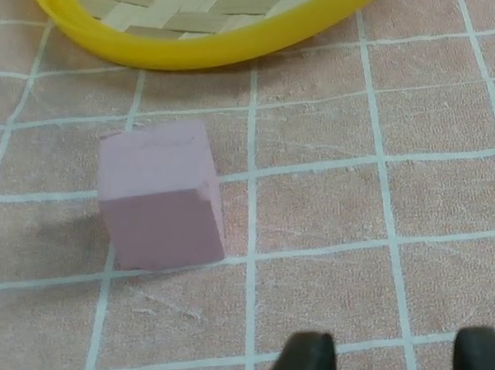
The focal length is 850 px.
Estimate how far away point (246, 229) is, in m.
0.29
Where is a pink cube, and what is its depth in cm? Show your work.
Position in the image: (157, 174)
Opposite edges: (149, 126), (169, 267)
Apparent size = √((169 − 149)² + (267 − 126)²) = 142 px
Real size ≈ 4.7 cm
Distance = focal length × real size / apparent size = 850 × 4.7 / 142 = 28.1 cm
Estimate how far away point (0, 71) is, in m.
0.37
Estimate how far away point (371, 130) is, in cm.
32.7
